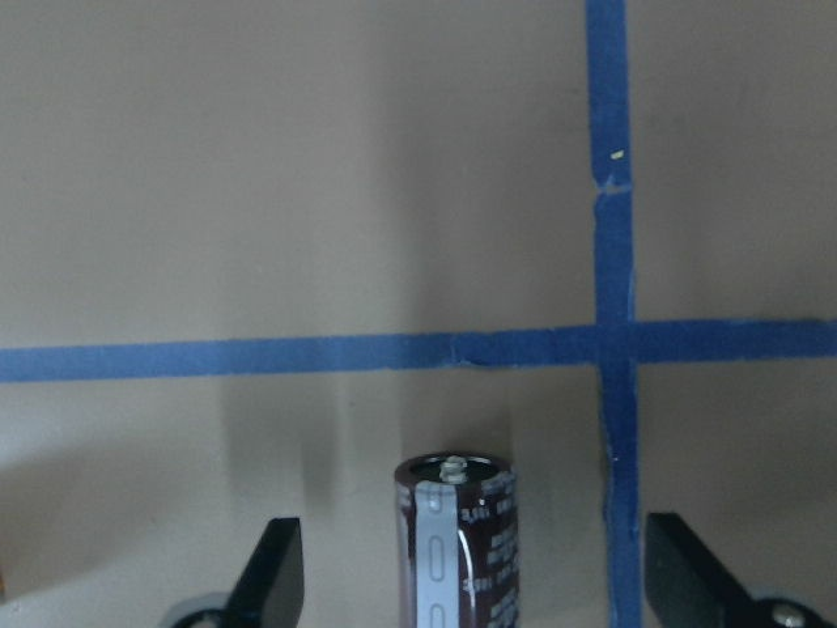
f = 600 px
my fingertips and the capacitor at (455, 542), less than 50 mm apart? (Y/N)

Y

